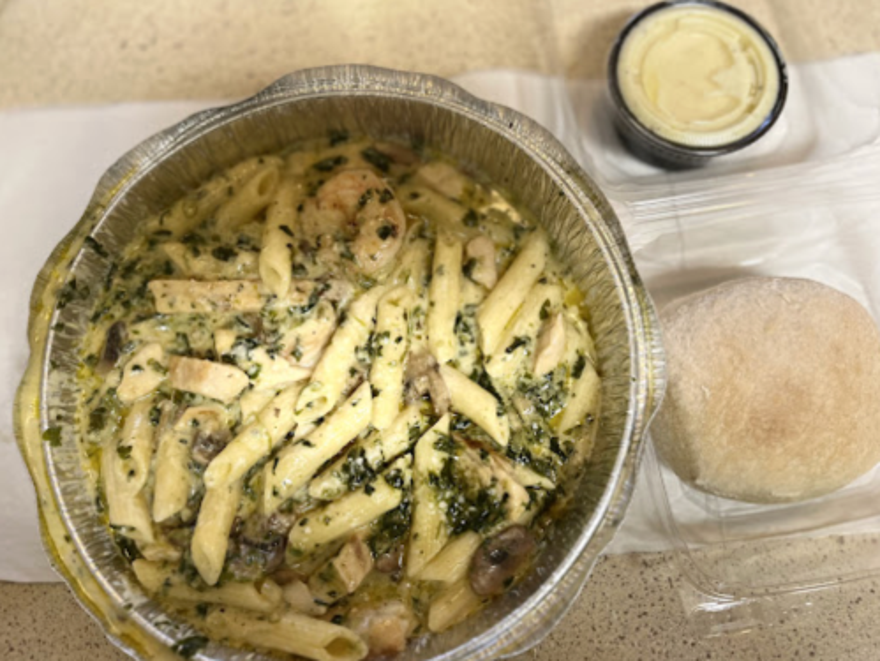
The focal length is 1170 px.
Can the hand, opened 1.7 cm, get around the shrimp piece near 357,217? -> no
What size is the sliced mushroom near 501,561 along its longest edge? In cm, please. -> 3
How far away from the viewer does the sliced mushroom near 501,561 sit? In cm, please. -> 42
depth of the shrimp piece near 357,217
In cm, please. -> 44
